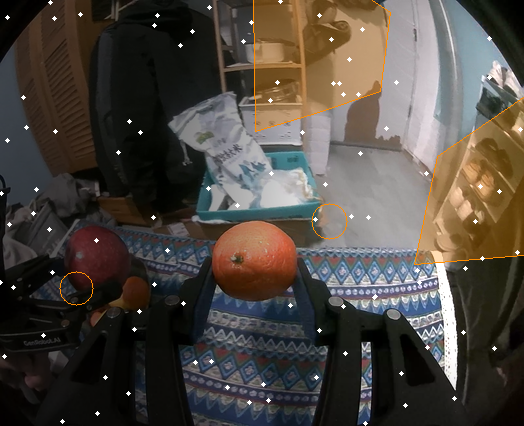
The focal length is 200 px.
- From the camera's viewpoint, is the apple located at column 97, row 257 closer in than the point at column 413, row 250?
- Yep
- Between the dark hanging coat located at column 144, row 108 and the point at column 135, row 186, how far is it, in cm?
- 27.3 cm
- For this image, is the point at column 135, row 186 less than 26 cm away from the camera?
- Nope
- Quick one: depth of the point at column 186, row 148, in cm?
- 54.0 cm
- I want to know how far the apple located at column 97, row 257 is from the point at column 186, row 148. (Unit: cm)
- 47.4 cm
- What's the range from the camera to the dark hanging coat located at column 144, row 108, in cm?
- 49.2 cm
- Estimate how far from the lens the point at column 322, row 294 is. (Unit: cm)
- 7.9 cm
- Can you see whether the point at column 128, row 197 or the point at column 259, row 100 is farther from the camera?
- The point at column 128, row 197
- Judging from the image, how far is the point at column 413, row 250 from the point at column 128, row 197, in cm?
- 111.6 cm
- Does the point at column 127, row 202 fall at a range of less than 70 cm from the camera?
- Nope
